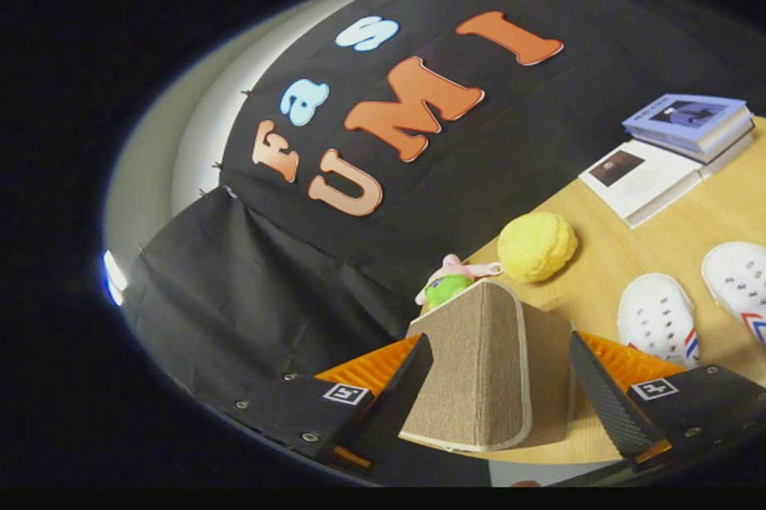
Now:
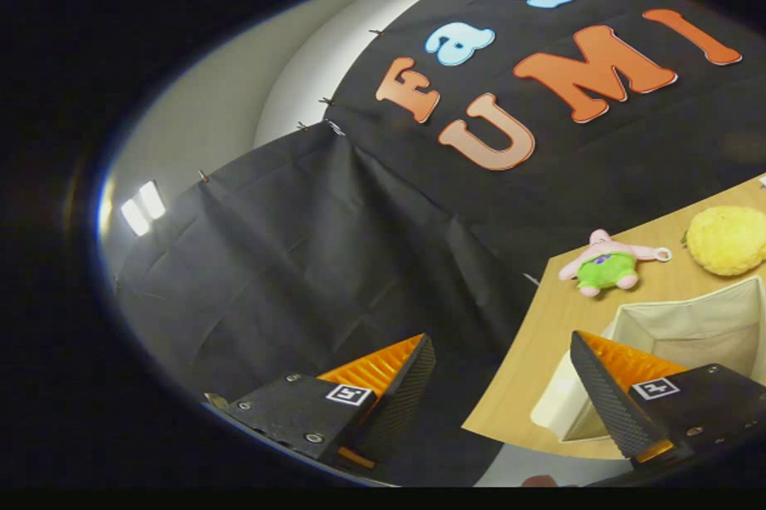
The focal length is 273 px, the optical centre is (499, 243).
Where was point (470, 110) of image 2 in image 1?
[323, 166]
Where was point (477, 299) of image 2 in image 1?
[382, 329]
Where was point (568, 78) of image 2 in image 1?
[388, 122]
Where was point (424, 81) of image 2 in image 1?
[284, 143]
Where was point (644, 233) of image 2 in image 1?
[489, 250]
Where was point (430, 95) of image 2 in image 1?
[290, 155]
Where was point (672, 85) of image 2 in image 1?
[480, 103]
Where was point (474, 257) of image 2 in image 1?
[368, 293]
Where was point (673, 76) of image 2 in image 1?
[481, 94]
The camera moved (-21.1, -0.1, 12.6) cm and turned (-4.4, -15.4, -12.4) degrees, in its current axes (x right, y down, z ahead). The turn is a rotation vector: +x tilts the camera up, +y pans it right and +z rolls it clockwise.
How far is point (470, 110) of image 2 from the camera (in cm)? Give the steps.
In image 1: (323, 166)
Lens distortion: too large to triangulate
Estimated depth ≈ 75.8 cm
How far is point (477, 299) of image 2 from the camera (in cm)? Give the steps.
In image 1: (382, 329)
Lens distortion: too large to triangulate
Estimated depth ≈ 118.3 cm
